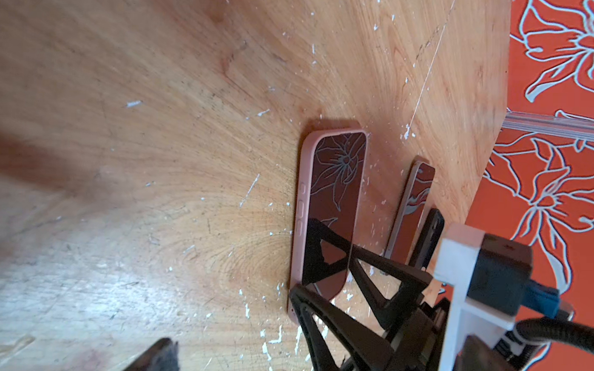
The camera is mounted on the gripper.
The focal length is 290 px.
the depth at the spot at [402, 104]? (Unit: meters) Roughly 0.292 m.
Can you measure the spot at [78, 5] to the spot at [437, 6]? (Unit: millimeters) Best guess: 312 mm.
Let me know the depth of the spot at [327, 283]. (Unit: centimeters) It's roughly 25.4 cm from the lens.
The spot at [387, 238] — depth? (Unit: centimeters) It's about 36.0 cm away.
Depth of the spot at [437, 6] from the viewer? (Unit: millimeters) Estimated at 290 mm.
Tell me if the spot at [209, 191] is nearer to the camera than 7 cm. no
